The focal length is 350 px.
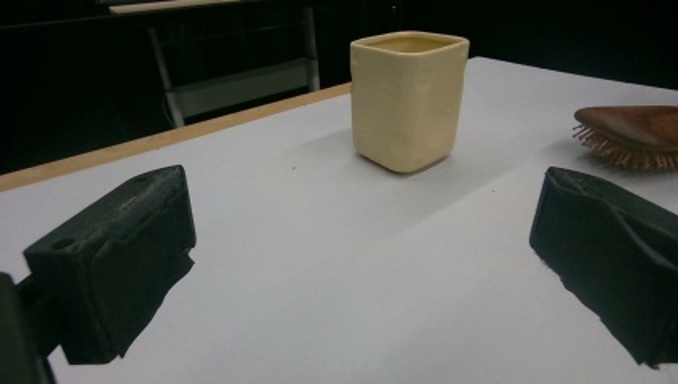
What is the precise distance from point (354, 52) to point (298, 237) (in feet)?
0.55

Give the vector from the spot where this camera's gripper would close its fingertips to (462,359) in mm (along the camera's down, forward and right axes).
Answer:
(89, 68, 58)

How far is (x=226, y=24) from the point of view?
1601 mm

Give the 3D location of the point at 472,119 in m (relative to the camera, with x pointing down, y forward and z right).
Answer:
(-0.091, 0.433, 0.167)

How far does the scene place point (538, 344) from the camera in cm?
18.0

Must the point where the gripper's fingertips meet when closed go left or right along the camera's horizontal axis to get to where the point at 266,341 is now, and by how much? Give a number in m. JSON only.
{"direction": "left", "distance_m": 0.044}

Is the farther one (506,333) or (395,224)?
(395,224)

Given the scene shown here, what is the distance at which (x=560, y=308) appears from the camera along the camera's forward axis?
0.20m

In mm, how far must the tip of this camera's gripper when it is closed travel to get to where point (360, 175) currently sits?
223

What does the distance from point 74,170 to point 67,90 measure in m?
1.32

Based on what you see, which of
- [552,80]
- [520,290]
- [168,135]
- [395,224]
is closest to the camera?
[520,290]

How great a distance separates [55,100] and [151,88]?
35.0cm

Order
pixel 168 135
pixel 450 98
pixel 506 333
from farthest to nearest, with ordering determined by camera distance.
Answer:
pixel 168 135, pixel 450 98, pixel 506 333

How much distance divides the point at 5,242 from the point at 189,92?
57.53 inches

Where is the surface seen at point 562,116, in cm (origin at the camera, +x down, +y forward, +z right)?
(-9.5, 42.8, 27.7)

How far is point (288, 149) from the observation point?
1.256ft

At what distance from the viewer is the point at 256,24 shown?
1669 mm

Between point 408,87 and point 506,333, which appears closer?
point 506,333

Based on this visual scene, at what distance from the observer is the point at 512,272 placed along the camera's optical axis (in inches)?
8.74

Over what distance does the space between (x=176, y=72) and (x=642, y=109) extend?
165.5cm

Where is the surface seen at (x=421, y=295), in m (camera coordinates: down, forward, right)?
(0.062, 0.210, 0.050)

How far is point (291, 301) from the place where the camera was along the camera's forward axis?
20.9 cm

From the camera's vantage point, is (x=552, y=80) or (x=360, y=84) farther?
(x=552, y=80)

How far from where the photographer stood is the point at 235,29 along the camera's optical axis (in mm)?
1627

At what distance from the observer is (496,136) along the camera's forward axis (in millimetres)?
387

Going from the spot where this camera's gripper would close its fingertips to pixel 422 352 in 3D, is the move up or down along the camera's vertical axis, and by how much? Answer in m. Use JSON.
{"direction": "down", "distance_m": 0.088}

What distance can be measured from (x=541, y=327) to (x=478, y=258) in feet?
0.18
